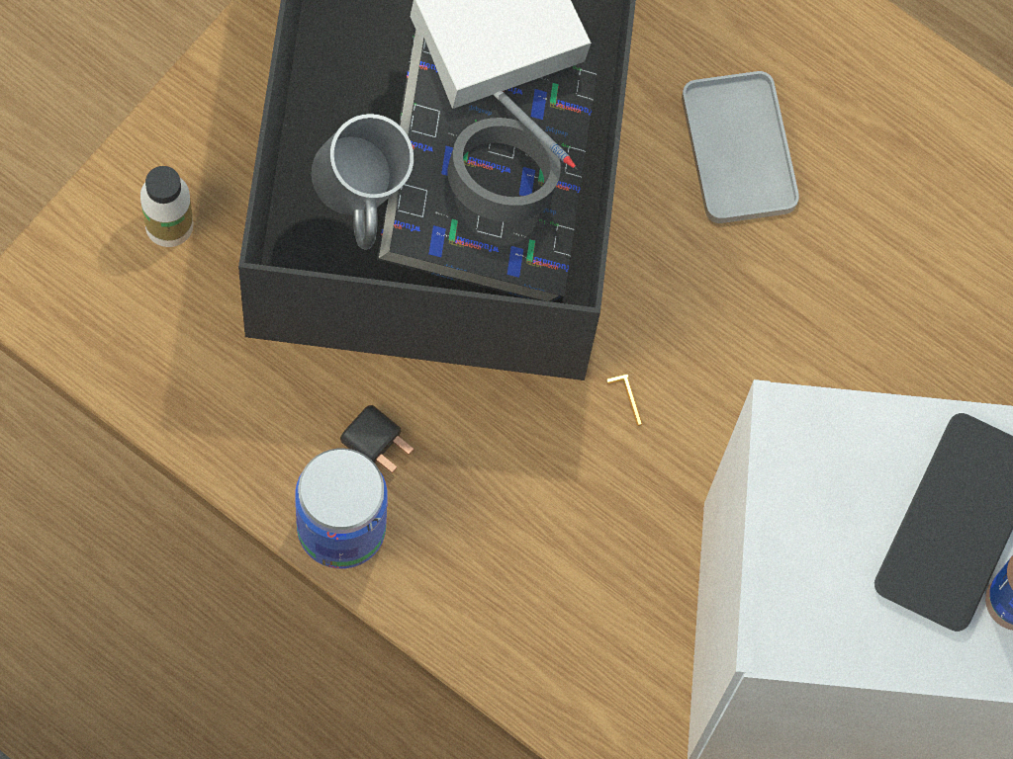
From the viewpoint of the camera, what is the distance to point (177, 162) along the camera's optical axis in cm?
262.7

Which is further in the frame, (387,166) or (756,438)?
(387,166)

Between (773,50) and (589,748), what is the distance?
67.4cm

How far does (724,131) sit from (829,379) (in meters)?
0.25

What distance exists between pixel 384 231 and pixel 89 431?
0.80 meters

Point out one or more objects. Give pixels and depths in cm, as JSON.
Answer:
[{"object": "jar", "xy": [340, 508], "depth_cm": 240.9}, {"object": "bottle", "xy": [166, 207], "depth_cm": 252.7}]

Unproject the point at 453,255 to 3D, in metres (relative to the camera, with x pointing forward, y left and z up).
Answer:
(2.501, 0.045, 0.106)

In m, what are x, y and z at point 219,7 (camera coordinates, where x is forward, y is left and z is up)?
(3.380, 0.330, 0.428)

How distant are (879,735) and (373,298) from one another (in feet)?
1.81

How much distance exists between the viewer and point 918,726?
7.434ft

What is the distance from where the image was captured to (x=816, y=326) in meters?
2.61

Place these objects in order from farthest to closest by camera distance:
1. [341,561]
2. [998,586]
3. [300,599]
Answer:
[300,599], [341,561], [998,586]

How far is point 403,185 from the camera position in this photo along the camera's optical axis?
2.50 metres

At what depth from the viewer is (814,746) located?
236.2 cm

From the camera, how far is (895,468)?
7.293 feet

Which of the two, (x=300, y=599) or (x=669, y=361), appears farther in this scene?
(x=300, y=599)

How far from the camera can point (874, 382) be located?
2.59 meters

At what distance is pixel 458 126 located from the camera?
2526 mm
